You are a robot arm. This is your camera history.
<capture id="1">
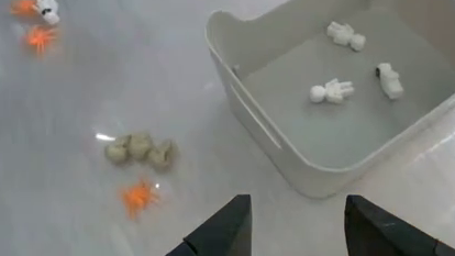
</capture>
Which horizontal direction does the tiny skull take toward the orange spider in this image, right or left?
right
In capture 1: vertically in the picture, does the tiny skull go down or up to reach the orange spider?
down
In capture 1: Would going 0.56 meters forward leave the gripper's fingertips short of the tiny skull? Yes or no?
no
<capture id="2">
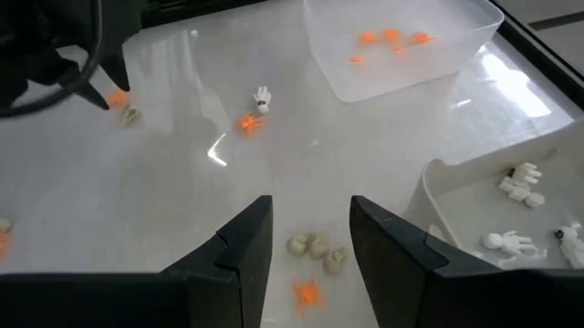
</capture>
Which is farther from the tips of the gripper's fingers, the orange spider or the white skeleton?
the white skeleton
